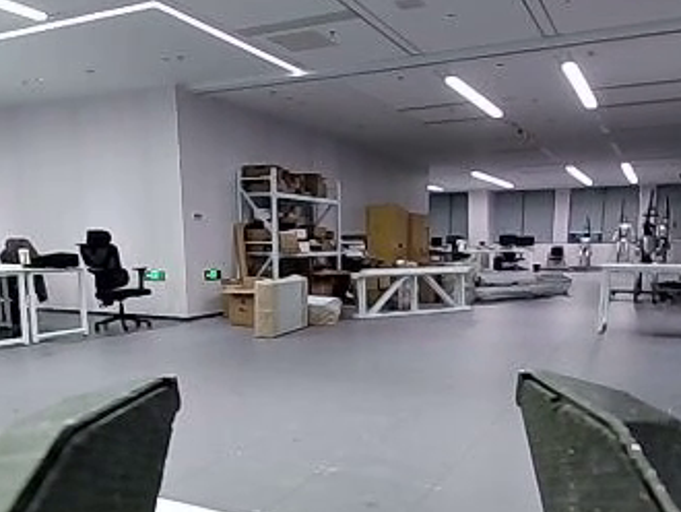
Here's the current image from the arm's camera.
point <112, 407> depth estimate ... 77 millimeters
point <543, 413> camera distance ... 86 millimeters
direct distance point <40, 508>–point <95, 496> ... 11 millimeters
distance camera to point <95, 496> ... 69 millimeters
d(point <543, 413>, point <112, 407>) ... 58 millimeters
